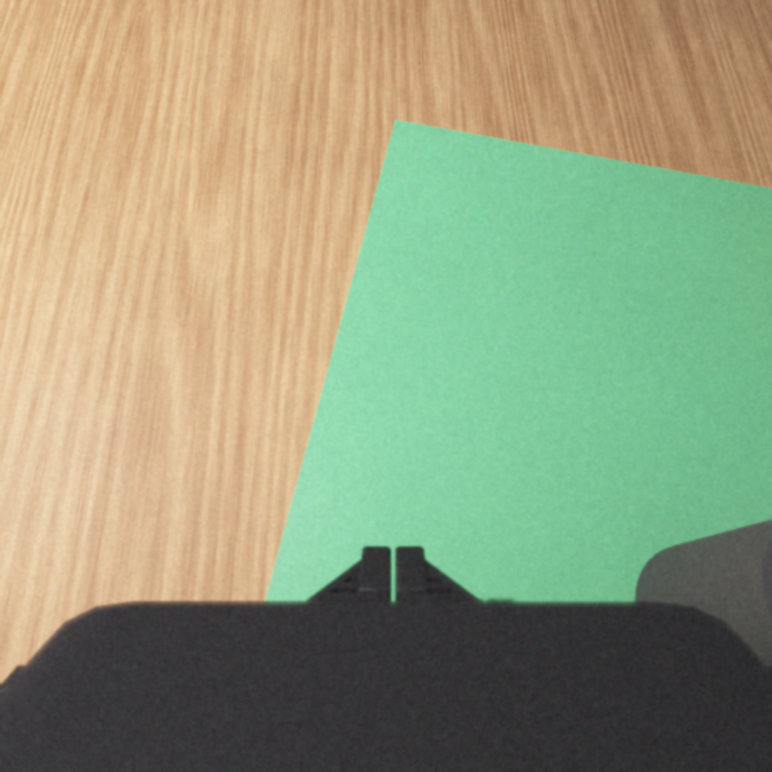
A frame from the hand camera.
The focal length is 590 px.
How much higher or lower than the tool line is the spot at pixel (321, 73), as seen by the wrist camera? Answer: 14.0 cm up
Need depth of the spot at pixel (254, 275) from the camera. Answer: about 20.4 cm
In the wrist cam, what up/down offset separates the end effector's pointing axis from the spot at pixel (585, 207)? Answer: 8.5 cm up
